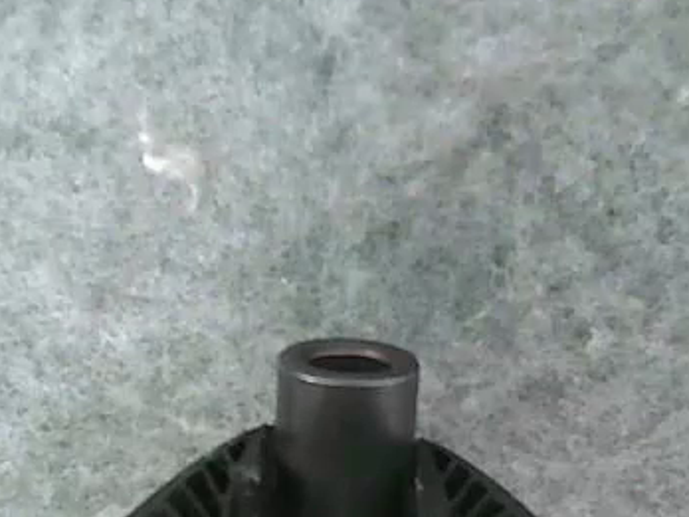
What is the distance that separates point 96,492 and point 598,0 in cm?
10.5

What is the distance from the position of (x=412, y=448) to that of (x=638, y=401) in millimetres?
38

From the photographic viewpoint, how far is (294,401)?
0.115m

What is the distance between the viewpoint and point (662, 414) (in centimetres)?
13.3

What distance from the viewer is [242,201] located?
0.135 metres

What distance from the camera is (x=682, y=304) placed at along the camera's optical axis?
13.2 centimetres

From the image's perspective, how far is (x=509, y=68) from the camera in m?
0.130

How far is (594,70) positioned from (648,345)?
41 millimetres

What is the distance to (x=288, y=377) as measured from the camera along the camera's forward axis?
116 millimetres

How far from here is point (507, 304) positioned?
133 millimetres

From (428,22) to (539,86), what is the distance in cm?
1.8

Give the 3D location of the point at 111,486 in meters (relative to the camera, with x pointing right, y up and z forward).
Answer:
(-0.037, -0.036, 0.140)

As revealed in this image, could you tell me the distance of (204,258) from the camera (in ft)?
0.446

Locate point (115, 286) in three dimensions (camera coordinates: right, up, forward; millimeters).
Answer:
(-35, -4, 137)

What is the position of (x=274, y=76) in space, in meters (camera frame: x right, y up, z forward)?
(-0.010, 0.026, 0.132)

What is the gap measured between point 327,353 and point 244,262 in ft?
0.075

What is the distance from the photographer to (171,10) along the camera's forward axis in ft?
0.435

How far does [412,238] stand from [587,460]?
43mm
